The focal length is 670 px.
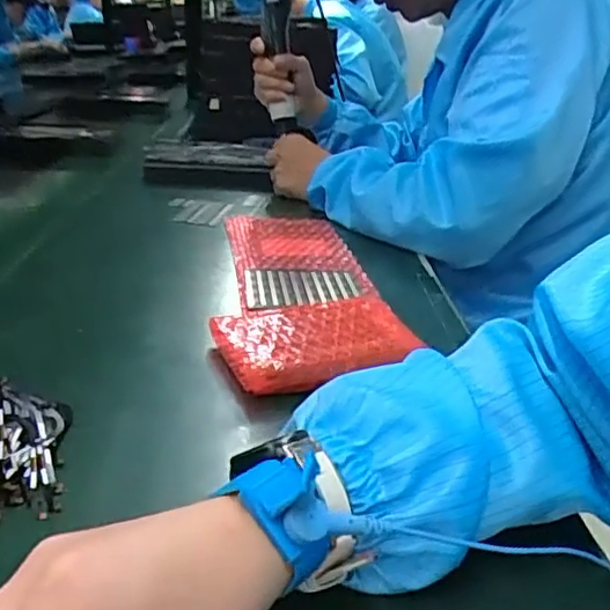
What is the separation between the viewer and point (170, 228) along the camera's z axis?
71.3 cm

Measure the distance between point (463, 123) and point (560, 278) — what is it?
38.6cm

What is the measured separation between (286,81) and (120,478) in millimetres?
673

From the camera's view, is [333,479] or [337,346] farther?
[337,346]

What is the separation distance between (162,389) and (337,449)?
179 mm

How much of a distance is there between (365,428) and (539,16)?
53.3 cm

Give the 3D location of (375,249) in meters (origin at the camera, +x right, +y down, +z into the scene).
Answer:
(0.077, -0.060, 0.725)

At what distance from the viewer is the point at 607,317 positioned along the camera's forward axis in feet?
0.895

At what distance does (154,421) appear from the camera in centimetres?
38.5

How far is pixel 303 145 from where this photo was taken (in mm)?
857

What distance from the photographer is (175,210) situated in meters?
0.773

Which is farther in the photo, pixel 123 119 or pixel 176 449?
pixel 123 119

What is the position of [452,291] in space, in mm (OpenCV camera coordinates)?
(176, -17, 801)

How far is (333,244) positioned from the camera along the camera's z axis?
69.2 cm

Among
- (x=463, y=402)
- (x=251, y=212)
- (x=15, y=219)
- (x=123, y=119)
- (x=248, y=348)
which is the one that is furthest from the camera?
(x=123, y=119)

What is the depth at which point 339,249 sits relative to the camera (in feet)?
2.233

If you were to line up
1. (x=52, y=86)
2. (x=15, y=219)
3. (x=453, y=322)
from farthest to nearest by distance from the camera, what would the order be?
(x=52, y=86)
(x=15, y=219)
(x=453, y=322)

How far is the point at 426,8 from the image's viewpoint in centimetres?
79.6

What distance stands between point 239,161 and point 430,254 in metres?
0.380

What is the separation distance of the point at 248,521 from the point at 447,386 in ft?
0.345

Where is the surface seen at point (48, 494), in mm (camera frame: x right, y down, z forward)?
(-123, 91, 318)

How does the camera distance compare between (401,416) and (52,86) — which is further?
(52,86)

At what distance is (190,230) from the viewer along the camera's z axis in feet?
2.352
